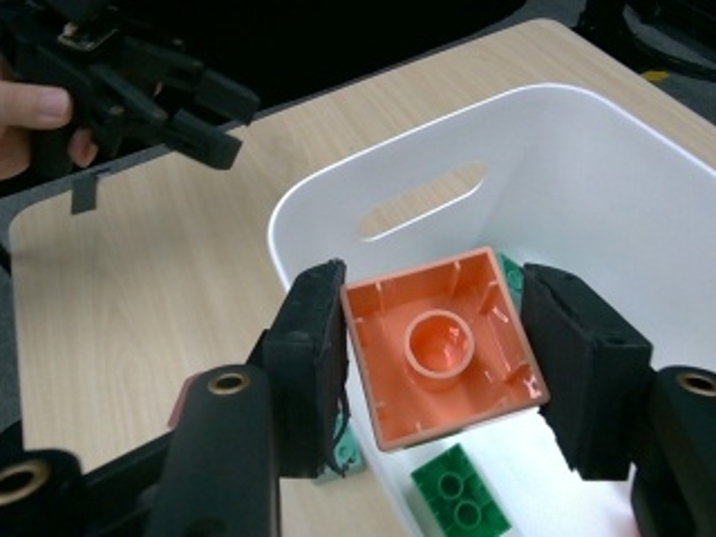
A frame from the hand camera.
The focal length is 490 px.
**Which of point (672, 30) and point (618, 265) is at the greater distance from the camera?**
Farther: point (672, 30)

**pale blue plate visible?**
No.

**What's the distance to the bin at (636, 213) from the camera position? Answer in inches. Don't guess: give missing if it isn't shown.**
Looks like 9.5 inches.

